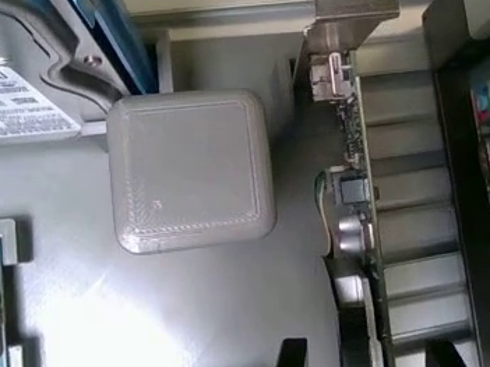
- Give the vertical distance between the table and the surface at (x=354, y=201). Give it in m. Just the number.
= 0.078
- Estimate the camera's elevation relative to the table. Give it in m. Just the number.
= 0.240
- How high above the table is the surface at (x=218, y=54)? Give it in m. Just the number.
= 0.000
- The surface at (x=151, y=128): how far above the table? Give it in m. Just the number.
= 0.141
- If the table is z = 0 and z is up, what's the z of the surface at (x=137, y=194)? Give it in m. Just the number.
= 0.141
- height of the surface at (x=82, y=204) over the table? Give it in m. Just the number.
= 0.000
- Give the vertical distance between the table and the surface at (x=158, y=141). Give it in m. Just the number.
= 0.141
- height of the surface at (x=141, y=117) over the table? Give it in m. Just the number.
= 0.141
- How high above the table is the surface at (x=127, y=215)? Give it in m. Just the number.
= 0.140
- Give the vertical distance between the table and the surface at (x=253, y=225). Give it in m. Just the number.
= 0.139
